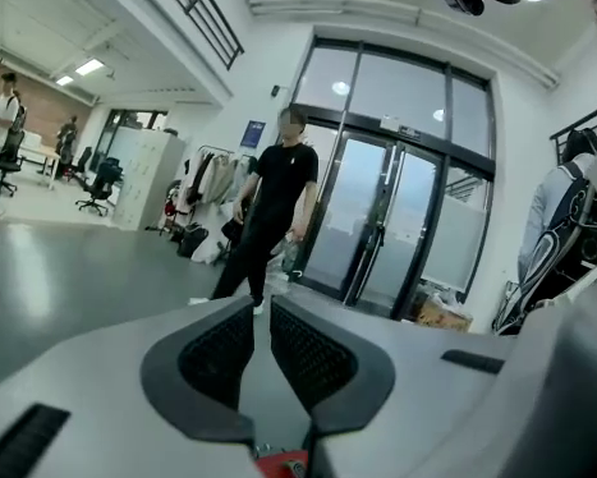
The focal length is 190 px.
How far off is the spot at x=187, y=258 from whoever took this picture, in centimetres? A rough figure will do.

213 centimetres from the camera.

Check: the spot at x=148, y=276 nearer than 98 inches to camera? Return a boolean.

True

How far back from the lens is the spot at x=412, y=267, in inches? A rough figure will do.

Its depth is about 110 inches.

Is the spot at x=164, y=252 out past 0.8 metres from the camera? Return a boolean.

True

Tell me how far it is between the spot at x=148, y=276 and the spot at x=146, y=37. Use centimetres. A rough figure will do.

roughly 263 centimetres

